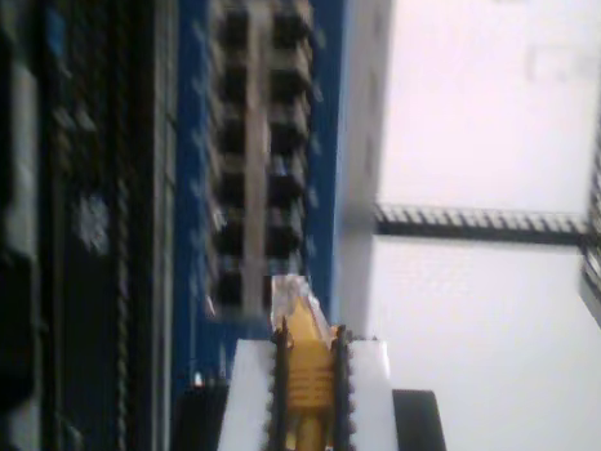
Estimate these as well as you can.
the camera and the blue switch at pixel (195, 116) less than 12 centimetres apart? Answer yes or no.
No

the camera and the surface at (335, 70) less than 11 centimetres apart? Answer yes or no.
No

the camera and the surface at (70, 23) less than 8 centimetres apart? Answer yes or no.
No

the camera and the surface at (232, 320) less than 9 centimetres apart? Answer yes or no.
No

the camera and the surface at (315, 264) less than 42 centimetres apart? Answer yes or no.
Yes

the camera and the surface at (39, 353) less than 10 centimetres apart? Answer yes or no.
No

